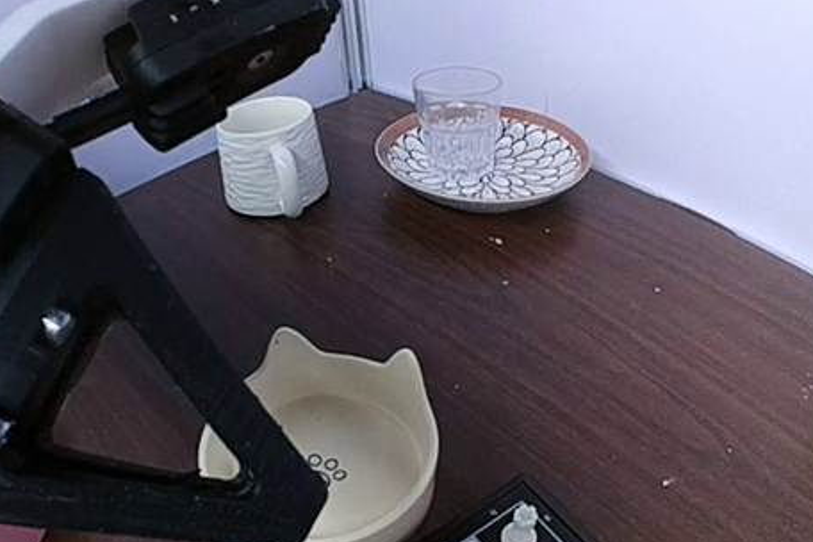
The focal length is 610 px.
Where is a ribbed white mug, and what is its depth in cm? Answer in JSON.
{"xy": [268, 159], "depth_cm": 51.5}
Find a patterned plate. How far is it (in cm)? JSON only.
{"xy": [539, 164], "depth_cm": 56.1}
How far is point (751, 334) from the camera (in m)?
0.378
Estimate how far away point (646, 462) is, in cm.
31.6
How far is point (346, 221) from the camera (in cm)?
53.9
